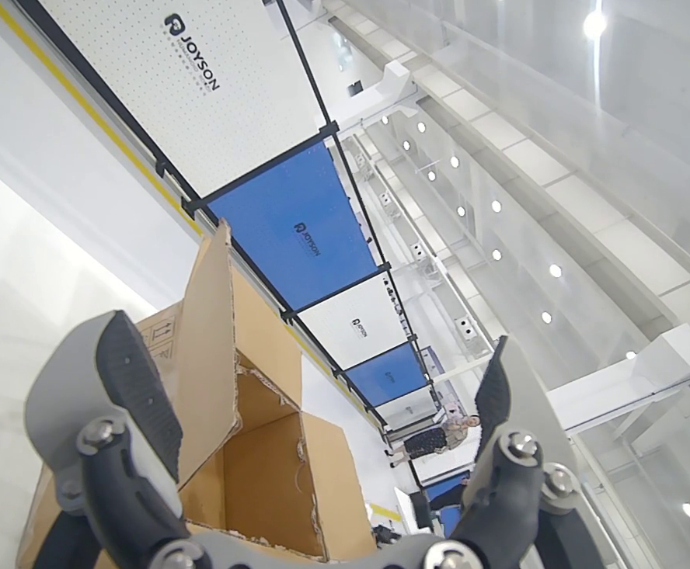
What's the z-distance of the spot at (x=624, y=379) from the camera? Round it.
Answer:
Around 5.0 m.
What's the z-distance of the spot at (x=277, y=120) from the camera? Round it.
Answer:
Around 2.4 m.
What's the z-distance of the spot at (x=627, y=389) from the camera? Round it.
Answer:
Around 4.9 m.
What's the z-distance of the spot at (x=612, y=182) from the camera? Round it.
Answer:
Around 5.0 m.
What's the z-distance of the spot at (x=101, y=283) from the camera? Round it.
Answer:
Around 0.5 m.
